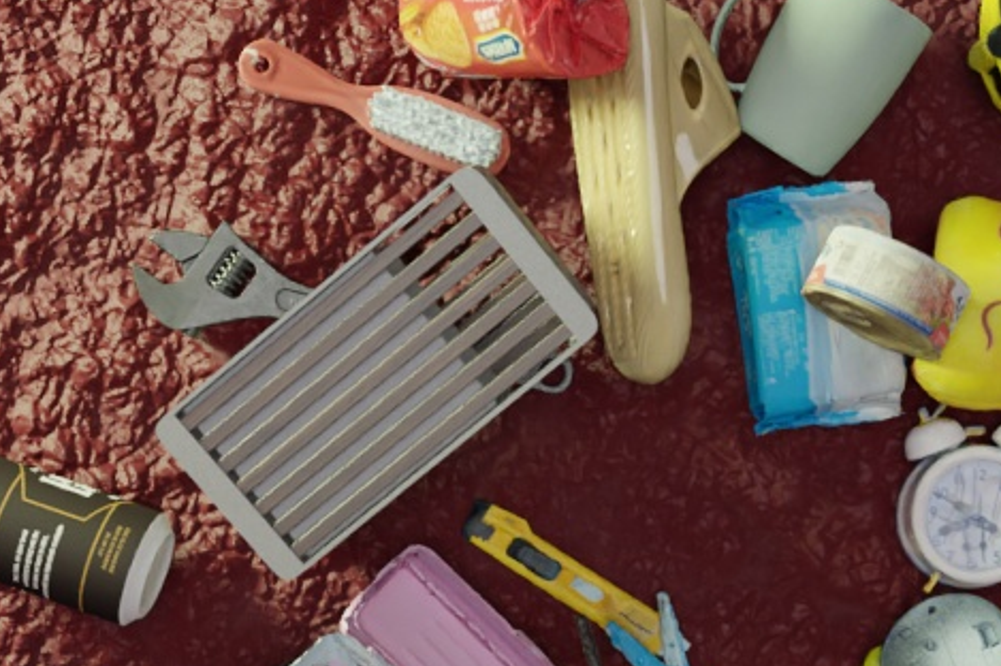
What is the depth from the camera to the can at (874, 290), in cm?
108.5
